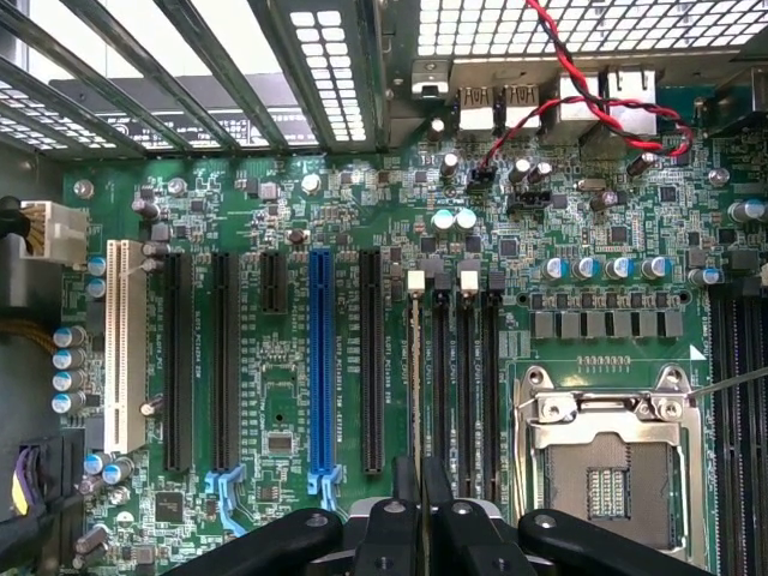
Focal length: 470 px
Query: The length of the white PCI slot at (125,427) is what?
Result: 9 cm
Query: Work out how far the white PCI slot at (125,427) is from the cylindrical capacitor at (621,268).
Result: 21 cm
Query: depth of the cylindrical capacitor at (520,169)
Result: 19 cm
